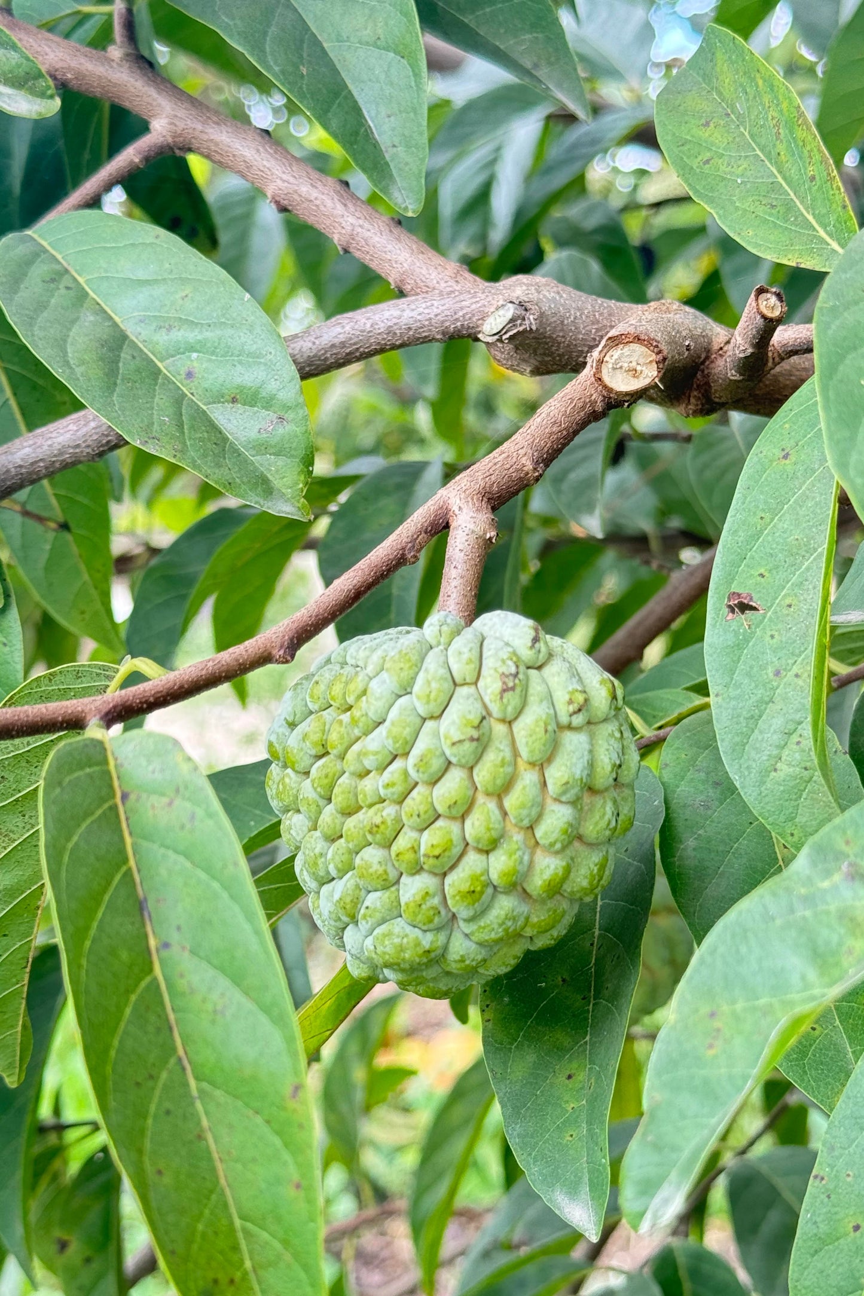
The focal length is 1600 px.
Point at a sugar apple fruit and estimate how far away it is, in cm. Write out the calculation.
Location: (451, 796)
Edge pixels: (350, 969), (549, 635)
Size in the image = √((549 - 350)² + (969 - 635)²) = 389 px
Real size ≈ 8.2 cm
Depth = focal length · real size / size in the image = 1600 · 8.2 / 389 = 33.7 cm
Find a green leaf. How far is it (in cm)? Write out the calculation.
Location: (574, 1030)
Edge pixels: (543, 1198), (644, 766)
Size in the image = √((644 - 543)² + (1198 - 766)²) = 444 px
Real size ≈ 9.9 cm
Depth = focal length · real size / size in the image = 1600 · 9.9 / 444 = 35.7 cm
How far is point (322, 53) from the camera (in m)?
0.434
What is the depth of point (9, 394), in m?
0.515
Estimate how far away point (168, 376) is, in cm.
38.7
